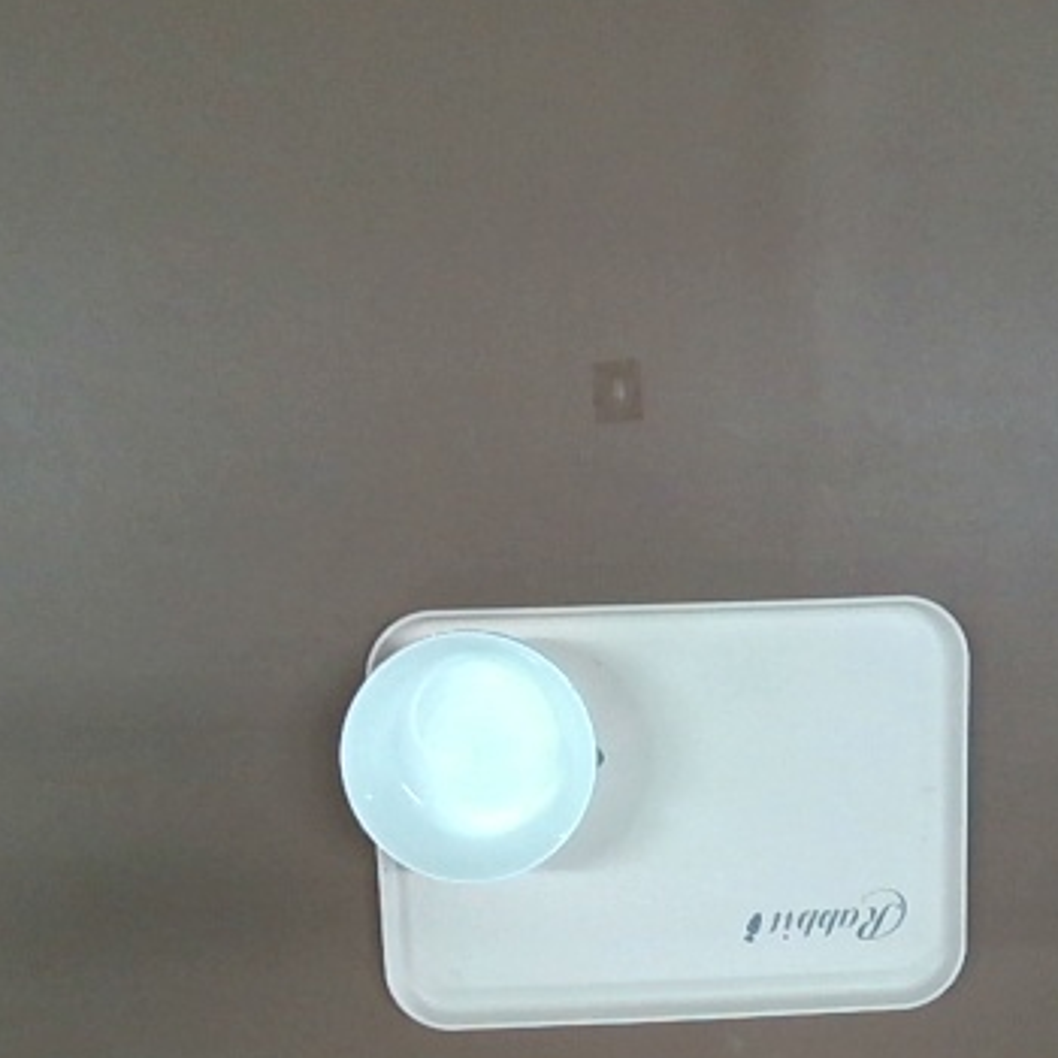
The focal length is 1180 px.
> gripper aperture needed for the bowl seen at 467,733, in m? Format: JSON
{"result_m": 0.12}
